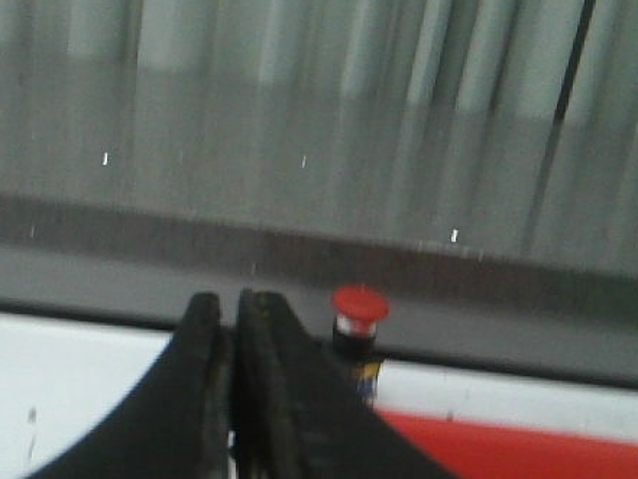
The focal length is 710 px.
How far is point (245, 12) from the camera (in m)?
1.139
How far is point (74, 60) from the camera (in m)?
1.134
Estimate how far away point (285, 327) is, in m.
0.107
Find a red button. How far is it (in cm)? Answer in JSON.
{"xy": [358, 301], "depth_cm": 47.4}
